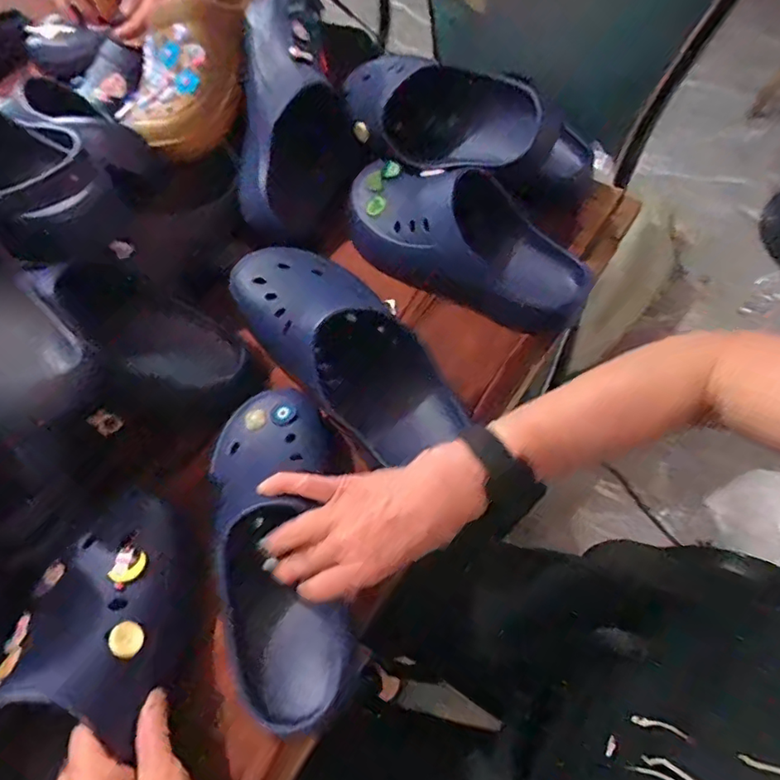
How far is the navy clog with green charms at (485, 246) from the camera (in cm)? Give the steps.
Endpoints: (351, 186), (591, 290)
Physical span ≈ 27.4 cm
Span in pixels = √((591 − 351)² + (290 − 186)²) = 262 px
Focal length ≈ 550 px
Distance = focal length × physical span / span in pixels = 550 × 27.4 / 262 = 57.5 cm
